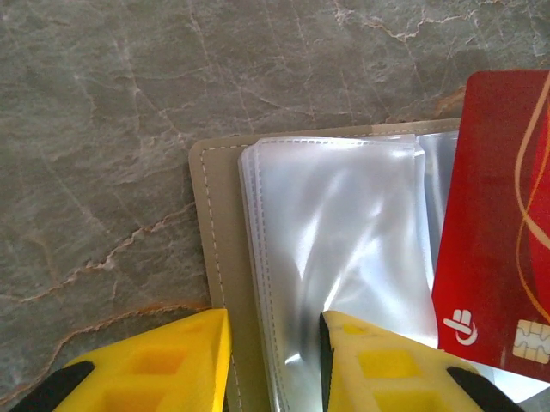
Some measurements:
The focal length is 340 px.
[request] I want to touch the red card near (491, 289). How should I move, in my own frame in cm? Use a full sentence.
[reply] The three-part move needed to put the fingertips on the red card is 6.2 cm right, 0.8 cm up and 0.8 cm forward.
